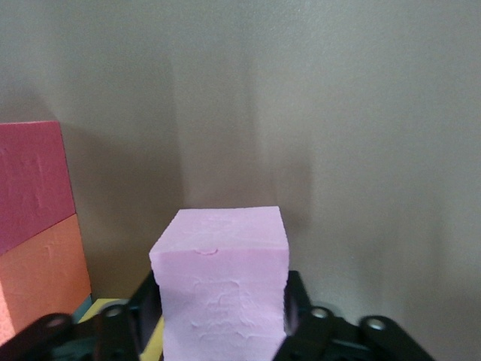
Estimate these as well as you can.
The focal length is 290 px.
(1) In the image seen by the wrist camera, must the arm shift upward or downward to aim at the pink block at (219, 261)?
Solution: Up.
